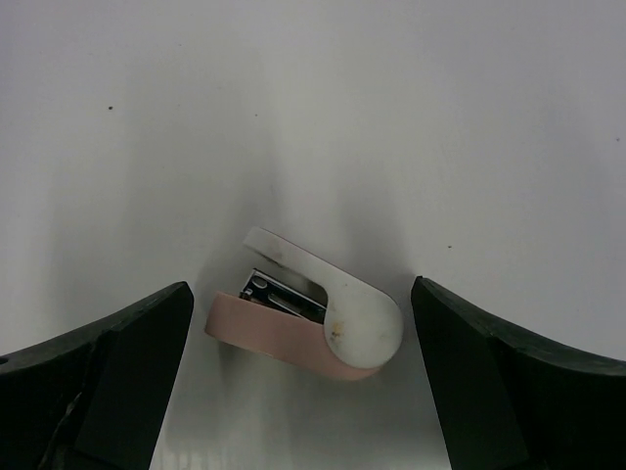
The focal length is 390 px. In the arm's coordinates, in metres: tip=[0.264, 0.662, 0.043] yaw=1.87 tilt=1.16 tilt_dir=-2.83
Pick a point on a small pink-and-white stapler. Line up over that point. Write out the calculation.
Small pink-and-white stapler: pixel (311, 317)
Spot straight below the gripper: (301, 287)
Offset right in the picture ≈ 0.005 m
Offset up in the picture ≈ -0.012 m
Picture right, in the arm's axes = (cos(yaw), sin(yaw)) = (cos(1.87), sin(1.87)) = (-0.295, 0.956)
Picture up, in the arm's axes = (-sin(yaw), cos(yaw)) = (-0.956, -0.295)
Move = offset right * picture right + offset up * picture up = 0.005 * (-0.295, 0.956) + (-0.012) * (-0.956, -0.295) = (0.010, 0.008) m
New position = tip + move = (0.264, 0.662) + (0.010, 0.008) = (0.274, 0.670) m
Distance to move = sqrt(0.010^2 + 0.008^2) = 0.013 m
Lined up before moving (within 0.02 m)? 0.013 < 0.02, so yes
